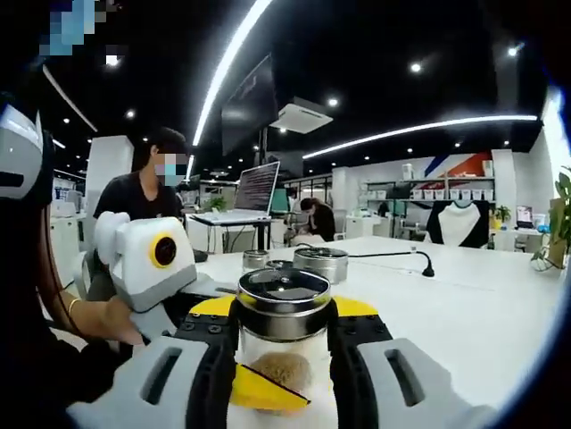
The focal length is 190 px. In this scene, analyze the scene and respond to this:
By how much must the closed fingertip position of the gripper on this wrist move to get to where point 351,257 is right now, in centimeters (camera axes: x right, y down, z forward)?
(22.2, 9.4, 47.6)

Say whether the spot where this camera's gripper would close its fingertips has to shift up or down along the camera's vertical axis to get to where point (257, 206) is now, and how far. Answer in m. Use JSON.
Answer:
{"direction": "up", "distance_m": 0.088}

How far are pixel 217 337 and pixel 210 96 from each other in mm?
3012

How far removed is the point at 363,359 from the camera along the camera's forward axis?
44 millimetres

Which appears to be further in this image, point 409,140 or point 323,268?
point 409,140

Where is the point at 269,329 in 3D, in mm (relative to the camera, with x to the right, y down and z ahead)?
(-7, 59, 84)

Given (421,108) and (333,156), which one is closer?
(421,108)

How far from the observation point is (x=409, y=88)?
207.1 cm

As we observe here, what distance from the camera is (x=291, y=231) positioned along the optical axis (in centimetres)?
261.1

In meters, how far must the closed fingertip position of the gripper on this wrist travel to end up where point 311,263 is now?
0.034

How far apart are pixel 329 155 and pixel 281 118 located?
9.716 feet

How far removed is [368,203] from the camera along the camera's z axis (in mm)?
5287

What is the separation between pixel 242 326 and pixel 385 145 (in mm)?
5860

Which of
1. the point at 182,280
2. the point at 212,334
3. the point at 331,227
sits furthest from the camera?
the point at 331,227

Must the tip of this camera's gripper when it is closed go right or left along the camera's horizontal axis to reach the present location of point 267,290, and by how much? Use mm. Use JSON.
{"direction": "left", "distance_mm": 20}

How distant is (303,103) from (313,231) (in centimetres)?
207.7

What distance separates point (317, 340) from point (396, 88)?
351.8cm

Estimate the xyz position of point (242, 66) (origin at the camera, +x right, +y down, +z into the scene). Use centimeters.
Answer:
(-59.1, -209.7, 202.5)

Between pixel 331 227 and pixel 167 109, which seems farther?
pixel 167 109

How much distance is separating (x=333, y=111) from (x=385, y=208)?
10.458ft

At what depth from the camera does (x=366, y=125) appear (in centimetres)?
368.1

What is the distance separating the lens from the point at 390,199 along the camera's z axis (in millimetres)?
3501

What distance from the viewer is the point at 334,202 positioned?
5.610 meters

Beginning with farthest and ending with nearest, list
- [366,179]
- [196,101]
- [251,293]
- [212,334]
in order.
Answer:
[366,179]
[196,101]
[251,293]
[212,334]

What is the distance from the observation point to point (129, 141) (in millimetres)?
3491

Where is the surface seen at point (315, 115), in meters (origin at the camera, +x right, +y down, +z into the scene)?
(0.544, -1.693, 2.900)

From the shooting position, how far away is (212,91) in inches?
83.51
